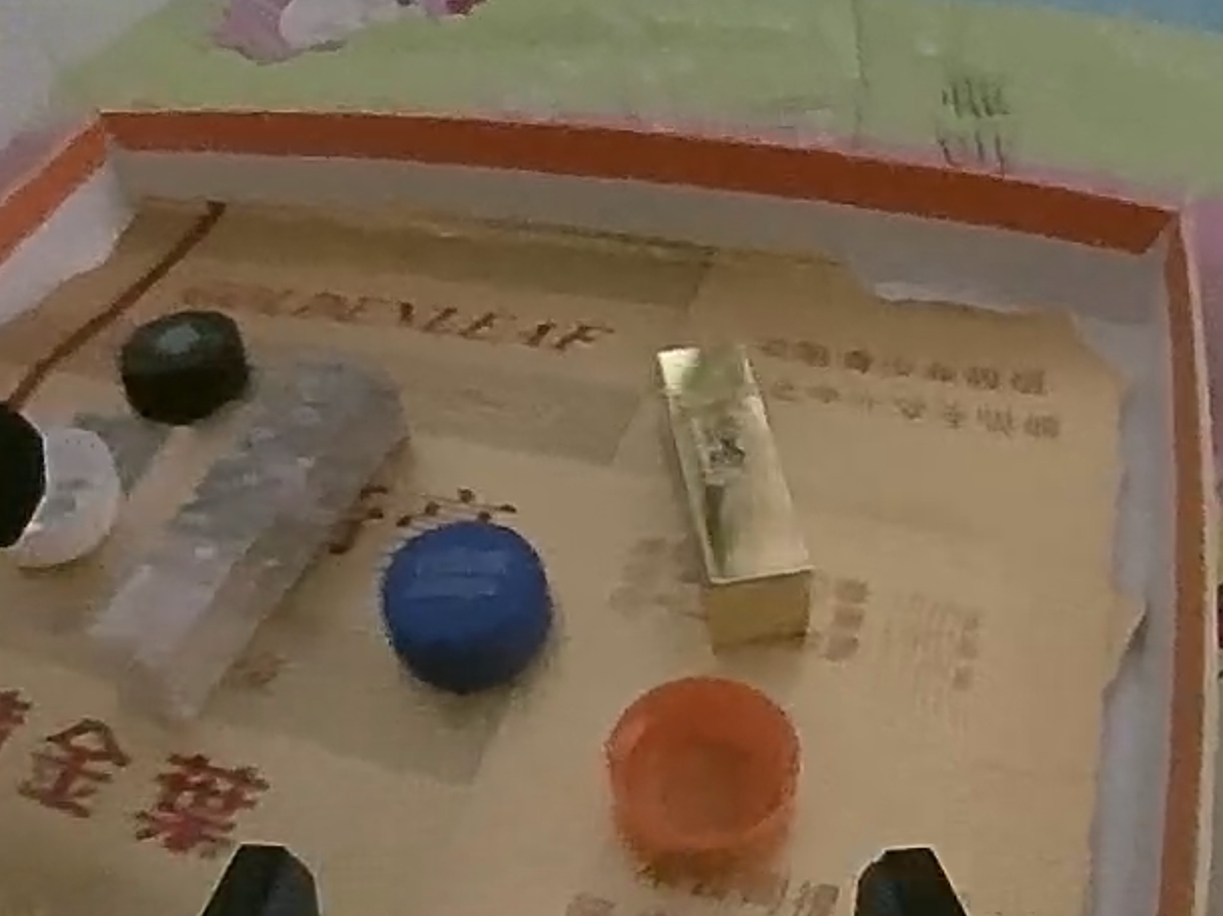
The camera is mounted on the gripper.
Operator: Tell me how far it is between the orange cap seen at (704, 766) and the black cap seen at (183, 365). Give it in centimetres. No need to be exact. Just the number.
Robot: 15
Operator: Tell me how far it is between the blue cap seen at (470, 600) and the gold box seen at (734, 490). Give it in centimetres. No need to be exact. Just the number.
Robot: 5
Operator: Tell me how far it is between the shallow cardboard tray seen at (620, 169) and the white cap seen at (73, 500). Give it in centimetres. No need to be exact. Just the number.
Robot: 15
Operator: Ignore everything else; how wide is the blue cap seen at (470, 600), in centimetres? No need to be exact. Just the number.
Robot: 3
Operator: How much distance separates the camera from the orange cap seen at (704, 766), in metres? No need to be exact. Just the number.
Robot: 0.19
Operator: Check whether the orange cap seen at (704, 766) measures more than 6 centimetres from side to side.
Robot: nope
